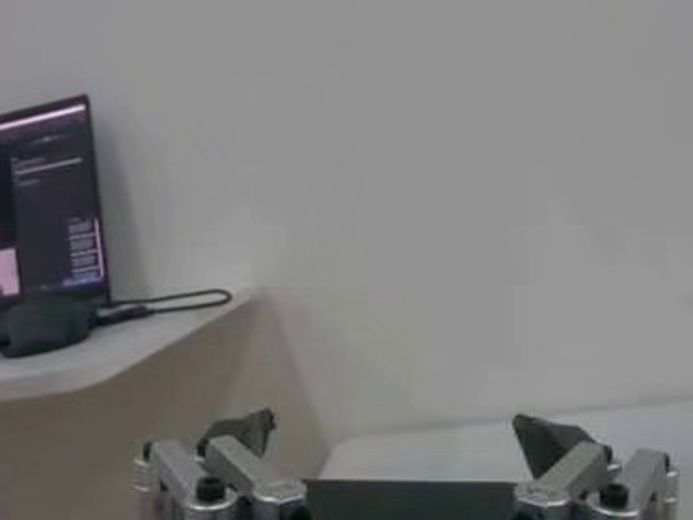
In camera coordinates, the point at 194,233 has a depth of seventy-seven centimetres.
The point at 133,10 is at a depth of seventy-six centimetres.
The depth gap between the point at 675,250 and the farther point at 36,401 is twenty-one centimetres.
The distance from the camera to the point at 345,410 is seventy-five centimetres.
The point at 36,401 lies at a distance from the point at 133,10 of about fifty-three centimetres.
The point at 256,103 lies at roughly seventy-three centimetres from the camera.
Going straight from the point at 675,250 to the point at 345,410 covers forty-two centimetres.
